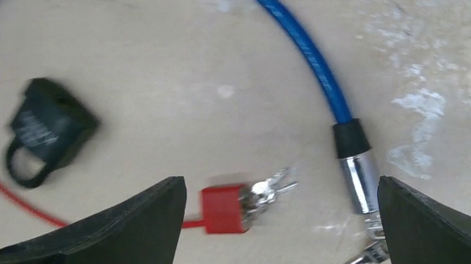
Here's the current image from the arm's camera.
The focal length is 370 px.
If the robot grabbed at the view's centre and missed the lock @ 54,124, which way should the next attempt move, left or right?
a: right b: left
b
To centre the lock, which direction would be productive to pan, left or right?
a: right b: left
b
Sliding the small key @ 375,254 straight sideways out of the frame, which way is the longer trip, right or left?
a: left b: right
a
To crop the small key @ 375,254 out of the photo while keeping the lock, which edge should you trim from: top or bottom?
a: bottom b: top
a
